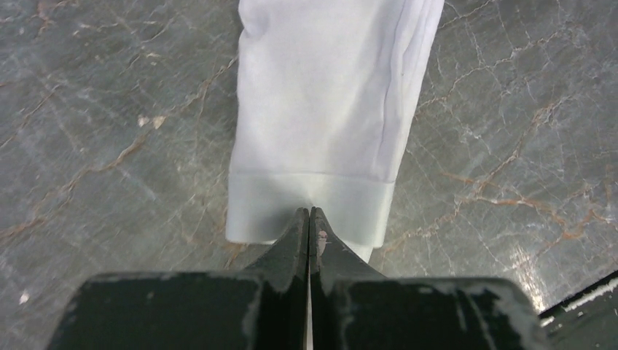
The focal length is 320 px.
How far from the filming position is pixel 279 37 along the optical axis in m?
0.145

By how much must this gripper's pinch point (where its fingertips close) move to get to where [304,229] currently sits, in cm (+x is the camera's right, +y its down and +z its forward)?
(-0.2, 0.1, -3.5)

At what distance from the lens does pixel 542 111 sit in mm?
183

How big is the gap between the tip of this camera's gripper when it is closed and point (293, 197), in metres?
0.013

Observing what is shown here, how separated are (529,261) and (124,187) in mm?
238

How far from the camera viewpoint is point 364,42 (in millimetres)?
149

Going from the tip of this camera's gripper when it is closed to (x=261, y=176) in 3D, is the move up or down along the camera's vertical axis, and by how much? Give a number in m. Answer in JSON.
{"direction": "up", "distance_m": 0.018}

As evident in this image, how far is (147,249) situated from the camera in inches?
6.33

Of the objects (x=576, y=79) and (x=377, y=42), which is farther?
(x=576, y=79)

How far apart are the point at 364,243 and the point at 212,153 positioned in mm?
89

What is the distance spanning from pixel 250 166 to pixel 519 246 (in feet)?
0.561

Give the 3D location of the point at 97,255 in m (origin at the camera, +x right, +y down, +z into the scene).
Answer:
(-0.109, 0.040, 0.157)

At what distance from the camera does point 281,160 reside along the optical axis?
0.152 metres

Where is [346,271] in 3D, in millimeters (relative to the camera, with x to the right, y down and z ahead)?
(8, 23, 77)

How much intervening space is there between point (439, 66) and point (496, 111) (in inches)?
1.73

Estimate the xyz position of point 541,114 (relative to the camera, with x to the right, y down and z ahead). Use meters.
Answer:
(0.134, -0.036, 0.184)

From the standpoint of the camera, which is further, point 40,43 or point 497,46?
point 497,46

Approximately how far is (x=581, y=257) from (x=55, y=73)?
1.033ft

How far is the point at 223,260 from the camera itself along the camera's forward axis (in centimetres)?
16.7

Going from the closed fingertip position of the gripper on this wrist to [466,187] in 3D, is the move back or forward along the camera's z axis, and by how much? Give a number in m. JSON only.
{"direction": "forward", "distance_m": 0.034}

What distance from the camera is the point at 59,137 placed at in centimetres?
14.7

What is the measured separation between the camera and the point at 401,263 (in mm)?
183

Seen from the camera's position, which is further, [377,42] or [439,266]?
[439,266]

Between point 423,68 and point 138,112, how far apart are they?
0.468ft

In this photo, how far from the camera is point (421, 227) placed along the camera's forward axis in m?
0.182
